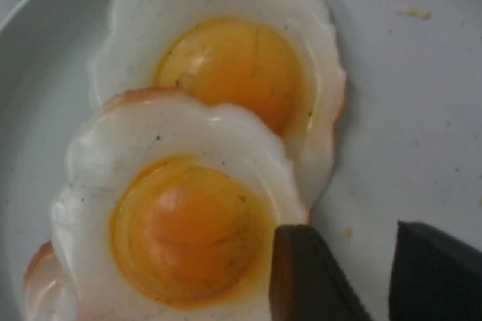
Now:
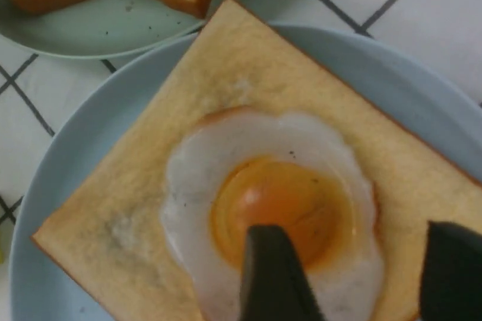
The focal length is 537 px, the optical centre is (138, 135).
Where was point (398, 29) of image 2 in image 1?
out of view
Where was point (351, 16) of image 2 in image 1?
out of view
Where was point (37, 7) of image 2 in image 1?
out of view
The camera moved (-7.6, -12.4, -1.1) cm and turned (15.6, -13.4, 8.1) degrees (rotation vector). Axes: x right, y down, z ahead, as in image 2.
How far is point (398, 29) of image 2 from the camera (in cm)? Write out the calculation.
Match in image 1: out of view, so can't triangulate
Depth by eye ≈ 19.8 cm
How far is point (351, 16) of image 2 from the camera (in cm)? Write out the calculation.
Match in image 1: out of view, so can't triangulate
Depth by eye ≈ 20.4 cm
